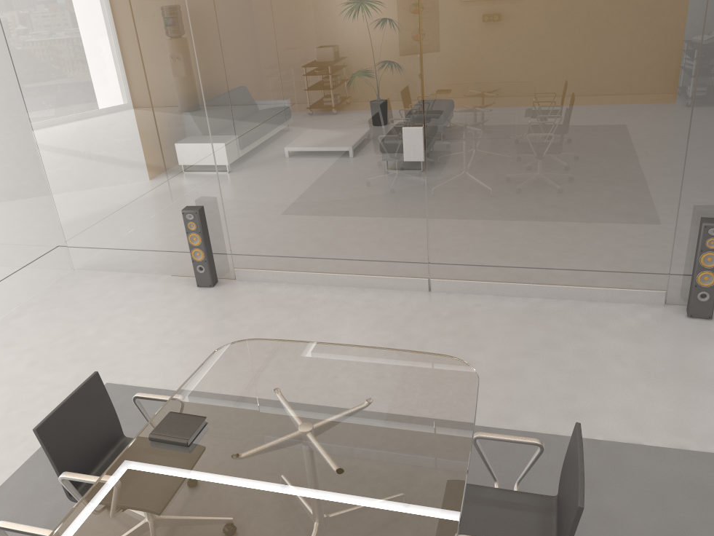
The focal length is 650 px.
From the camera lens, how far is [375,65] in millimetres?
4502

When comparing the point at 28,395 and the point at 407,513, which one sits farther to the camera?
the point at 28,395

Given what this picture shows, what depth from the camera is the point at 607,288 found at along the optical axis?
4738mm

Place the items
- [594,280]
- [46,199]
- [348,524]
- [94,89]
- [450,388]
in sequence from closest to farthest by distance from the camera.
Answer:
1. [348,524]
2. [450,388]
3. [594,280]
4. [94,89]
5. [46,199]

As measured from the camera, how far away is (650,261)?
457 centimetres

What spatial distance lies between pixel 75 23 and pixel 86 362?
261 centimetres

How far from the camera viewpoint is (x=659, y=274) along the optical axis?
460cm

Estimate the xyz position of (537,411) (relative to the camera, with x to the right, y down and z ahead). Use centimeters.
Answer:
(104, 83, 373)

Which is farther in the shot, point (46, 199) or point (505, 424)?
point (46, 199)

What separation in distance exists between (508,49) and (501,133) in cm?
56

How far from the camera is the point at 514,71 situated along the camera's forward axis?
14.0ft

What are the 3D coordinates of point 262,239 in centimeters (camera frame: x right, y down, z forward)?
(-79, -24, 538)

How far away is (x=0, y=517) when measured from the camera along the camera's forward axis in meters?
3.30

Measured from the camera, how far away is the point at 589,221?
15.0 feet

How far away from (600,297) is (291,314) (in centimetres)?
232

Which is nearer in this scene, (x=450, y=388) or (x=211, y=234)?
(x=450, y=388)

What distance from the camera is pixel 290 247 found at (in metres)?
5.34

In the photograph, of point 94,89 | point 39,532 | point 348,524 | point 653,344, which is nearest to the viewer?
point 348,524

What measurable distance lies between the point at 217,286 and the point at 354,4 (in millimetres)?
2569

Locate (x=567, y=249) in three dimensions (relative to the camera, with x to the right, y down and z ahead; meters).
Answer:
(1.53, -0.13, 4.70)

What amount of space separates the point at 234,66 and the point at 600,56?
2.55 meters

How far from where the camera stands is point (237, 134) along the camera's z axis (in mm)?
5021

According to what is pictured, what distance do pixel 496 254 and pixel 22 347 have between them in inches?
144
